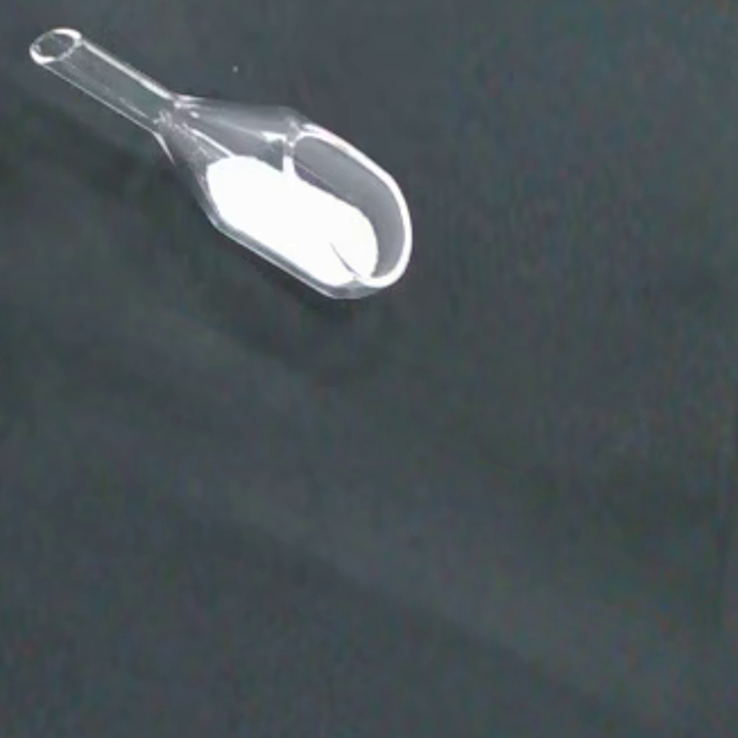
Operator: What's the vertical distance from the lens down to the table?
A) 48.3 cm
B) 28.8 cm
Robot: B
